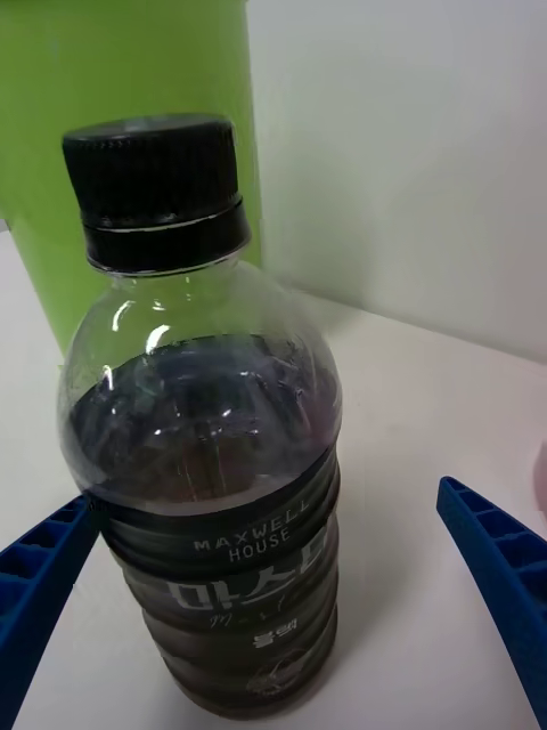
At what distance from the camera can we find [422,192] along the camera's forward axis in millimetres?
319

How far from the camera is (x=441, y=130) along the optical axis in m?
0.290

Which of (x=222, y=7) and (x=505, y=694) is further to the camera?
(x=222, y=7)

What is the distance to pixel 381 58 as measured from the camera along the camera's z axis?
292 mm

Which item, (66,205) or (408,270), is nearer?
(66,205)

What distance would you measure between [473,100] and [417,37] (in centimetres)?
5.3

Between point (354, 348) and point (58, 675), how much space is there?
0.268 metres

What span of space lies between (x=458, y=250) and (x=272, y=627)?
289mm

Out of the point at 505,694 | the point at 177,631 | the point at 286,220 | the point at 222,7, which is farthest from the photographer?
the point at 286,220

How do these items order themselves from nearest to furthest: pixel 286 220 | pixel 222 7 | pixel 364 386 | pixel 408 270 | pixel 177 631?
1. pixel 177 631
2. pixel 222 7
3. pixel 364 386
4. pixel 408 270
5. pixel 286 220

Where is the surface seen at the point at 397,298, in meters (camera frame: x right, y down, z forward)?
(0.107, -0.059, 0.376)

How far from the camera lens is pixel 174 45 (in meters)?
0.186

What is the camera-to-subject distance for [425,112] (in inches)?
11.46

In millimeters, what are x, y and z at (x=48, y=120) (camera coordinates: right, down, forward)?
(-93, -105, 187)

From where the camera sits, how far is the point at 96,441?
0.093m

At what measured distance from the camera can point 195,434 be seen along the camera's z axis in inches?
3.47

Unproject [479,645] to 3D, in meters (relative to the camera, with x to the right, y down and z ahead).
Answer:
(0.081, 0.107, 0.171)

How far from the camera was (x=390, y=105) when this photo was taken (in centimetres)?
30.3

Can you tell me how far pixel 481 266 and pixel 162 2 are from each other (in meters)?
0.251

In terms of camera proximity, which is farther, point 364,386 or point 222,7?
point 364,386

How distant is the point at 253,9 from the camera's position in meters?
0.331

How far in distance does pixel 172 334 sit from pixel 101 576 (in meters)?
0.167

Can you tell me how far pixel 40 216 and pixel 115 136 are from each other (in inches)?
6.91
